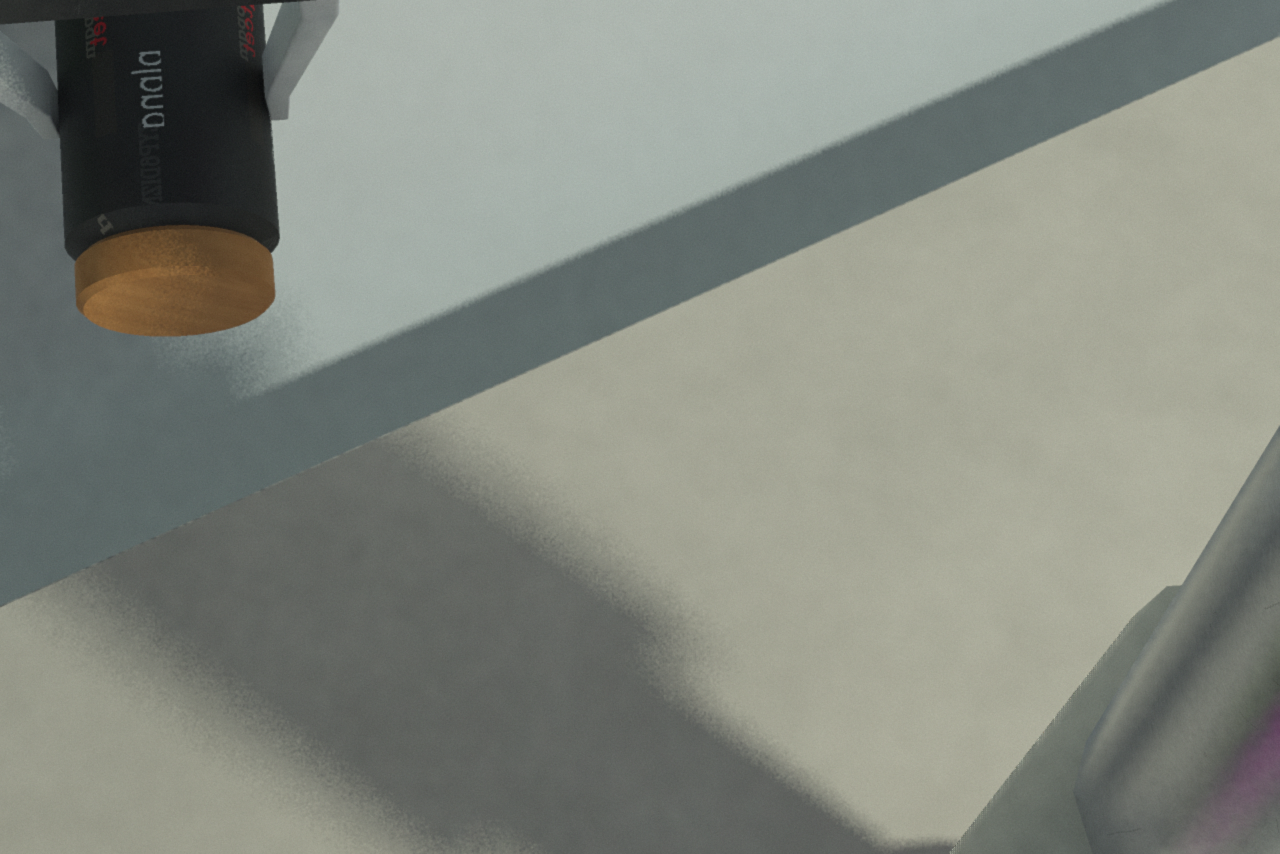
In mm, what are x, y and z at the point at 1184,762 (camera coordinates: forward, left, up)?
(460, -113, -70)

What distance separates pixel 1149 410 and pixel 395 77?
32.6 cm

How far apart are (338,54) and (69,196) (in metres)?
0.204

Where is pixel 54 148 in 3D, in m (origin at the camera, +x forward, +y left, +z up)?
(0.781, 0.207, 0.098)

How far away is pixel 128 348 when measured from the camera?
88.5cm

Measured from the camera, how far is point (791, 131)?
3.306 feet

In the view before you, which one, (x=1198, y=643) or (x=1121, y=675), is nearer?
(x=1198, y=643)

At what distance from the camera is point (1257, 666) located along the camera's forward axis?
419mm

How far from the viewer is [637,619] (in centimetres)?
83.0

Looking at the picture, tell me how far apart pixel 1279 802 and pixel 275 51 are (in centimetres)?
35.1

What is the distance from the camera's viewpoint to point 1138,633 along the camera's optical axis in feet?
1.888

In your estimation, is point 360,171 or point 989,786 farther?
point 360,171

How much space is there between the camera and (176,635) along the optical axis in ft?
2.702

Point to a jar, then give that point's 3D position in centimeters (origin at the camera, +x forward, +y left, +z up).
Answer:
(168, 169), at (62.3, 13.3, 7.3)

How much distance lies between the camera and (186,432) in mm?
946

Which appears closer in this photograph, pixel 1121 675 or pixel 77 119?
pixel 1121 675

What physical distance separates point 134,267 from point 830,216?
0.522 m

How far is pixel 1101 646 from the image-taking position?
825 millimetres
